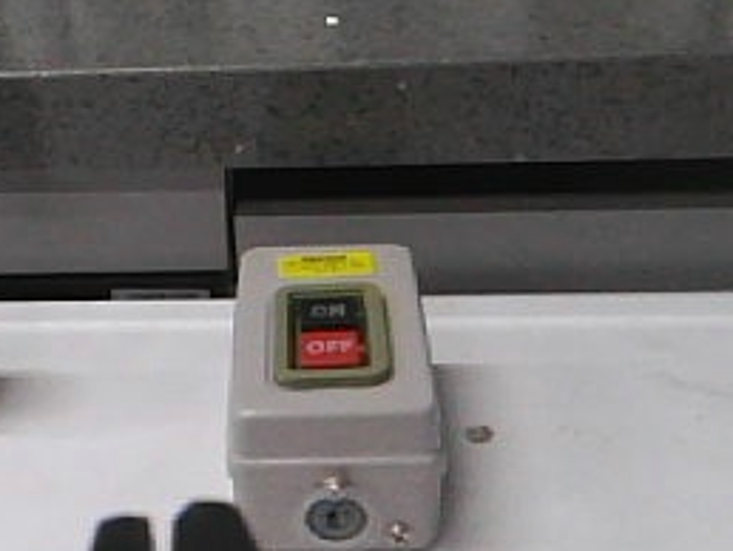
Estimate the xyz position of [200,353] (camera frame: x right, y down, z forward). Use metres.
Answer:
(-0.059, 0.028, 0.501)

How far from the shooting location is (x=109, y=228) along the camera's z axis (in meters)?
0.530

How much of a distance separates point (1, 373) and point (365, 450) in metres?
0.167

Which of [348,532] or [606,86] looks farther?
[606,86]

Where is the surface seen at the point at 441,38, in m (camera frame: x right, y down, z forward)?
(0.027, -0.085, 0.509)

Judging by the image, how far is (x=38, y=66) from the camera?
49.1 cm

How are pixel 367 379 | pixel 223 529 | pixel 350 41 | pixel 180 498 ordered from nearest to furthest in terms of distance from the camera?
pixel 223 529
pixel 367 379
pixel 180 498
pixel 350 41

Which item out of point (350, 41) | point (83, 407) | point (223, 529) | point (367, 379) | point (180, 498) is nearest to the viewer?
point (223, 529)

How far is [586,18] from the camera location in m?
0.524

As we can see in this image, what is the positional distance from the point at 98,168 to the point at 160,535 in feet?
0.574

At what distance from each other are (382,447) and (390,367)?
0.024 metres

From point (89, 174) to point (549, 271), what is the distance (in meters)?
0.176

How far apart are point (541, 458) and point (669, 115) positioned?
0.426ft

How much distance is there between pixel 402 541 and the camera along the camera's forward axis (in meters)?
0.397

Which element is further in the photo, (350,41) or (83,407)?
(350,41)

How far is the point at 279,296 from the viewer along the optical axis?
1.408 feet

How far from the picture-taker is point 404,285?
17.24 inches

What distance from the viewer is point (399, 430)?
38.0 centimetres

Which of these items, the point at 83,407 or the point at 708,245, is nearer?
the point at 83,407

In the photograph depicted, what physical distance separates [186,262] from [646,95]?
17.9 cm

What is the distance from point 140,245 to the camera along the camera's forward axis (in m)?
0.535

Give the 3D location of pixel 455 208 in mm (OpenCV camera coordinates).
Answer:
(33, -25, 527)

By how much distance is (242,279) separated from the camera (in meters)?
0.446
